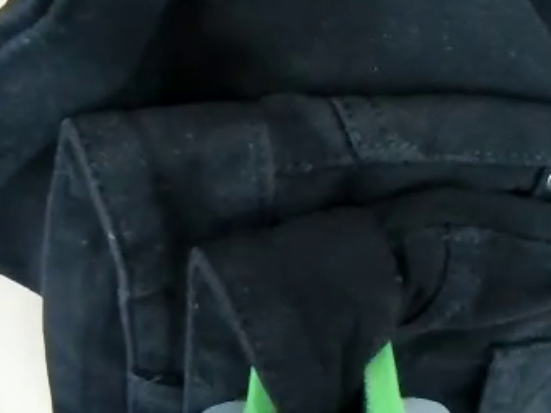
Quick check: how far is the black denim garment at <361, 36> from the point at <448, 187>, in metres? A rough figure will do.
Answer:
Straight line: 0.04 metres.
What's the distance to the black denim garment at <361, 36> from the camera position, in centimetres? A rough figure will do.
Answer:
Depth: 12 centimetres.
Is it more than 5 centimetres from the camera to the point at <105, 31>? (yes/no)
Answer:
yes
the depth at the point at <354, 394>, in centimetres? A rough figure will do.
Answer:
Somewhere near 12 centimetres.
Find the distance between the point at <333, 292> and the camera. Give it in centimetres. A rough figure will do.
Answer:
I'd say 12 centimetres.
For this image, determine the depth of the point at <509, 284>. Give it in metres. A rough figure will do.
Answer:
0.14 metres from the camera.
